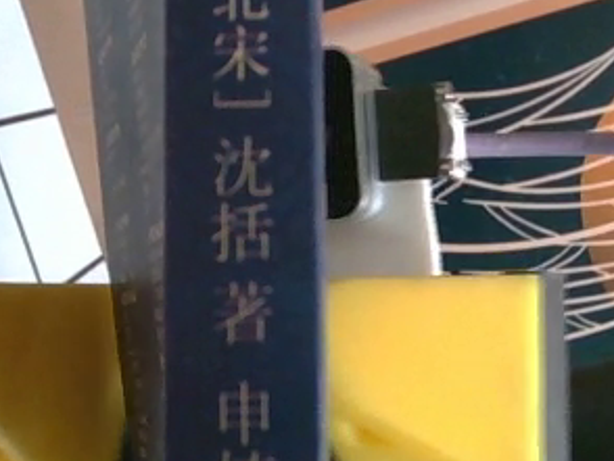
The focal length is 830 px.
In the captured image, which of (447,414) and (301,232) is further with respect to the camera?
(447,414)

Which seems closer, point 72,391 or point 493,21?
point 72,391

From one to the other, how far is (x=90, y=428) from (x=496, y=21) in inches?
18.06

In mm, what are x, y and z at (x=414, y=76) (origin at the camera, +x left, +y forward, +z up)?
(-70, 551, 101)

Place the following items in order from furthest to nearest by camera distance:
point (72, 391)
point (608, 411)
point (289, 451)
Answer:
point (608, 411) > point (72, 391) > point (289, 451)

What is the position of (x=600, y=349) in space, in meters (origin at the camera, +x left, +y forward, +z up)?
(-0.202, 0.584, -0.083)

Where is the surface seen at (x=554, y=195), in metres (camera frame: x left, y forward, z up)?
(-0.163, 0.561, 0.023)

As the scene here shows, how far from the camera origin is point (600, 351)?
58.4 cm

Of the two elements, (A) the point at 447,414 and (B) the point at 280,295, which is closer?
(B) the point at 280,295

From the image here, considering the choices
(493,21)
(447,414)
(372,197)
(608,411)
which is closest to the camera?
(447,414)

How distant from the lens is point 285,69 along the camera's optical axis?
61 millimetres

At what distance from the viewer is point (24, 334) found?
5.32 inches

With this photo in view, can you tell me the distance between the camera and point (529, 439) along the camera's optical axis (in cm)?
11.2

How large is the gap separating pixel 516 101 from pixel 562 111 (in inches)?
1.17

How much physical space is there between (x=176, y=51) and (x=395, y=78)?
504 mm

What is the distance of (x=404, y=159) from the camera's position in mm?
194

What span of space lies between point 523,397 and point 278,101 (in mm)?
70

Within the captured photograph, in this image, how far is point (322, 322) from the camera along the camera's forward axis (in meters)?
0.058

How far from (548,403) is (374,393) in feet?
0.096

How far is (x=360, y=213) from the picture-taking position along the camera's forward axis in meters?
0.182

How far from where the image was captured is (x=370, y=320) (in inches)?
4.31

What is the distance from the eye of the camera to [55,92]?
52.3cm
